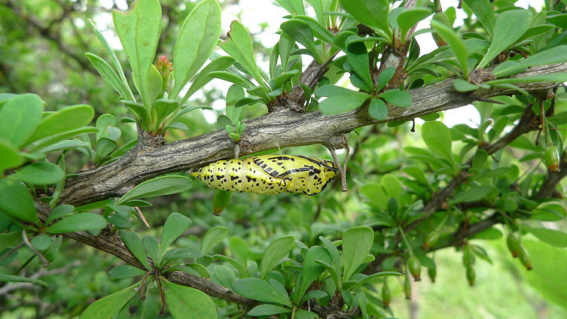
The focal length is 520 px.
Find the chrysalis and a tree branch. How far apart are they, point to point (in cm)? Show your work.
Chrysalis: at (269, 174), depth ≈ 9.7 cm
Tree branch: at (127, 256), depth ≈ 8.2 cm
Gap in the image plane ≈ 2.5 cm
Depth gap = 9.7 − 8.2 = 1.5 cm
Distance = √(gap in the image plane² + depth gap²) = √(2.5² + 1.5²) = 2.9 cm
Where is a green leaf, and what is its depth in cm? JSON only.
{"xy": [114, 60], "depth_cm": 7.9}
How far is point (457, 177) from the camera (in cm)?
10.7
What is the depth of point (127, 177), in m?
0.081
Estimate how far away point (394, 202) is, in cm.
10.7
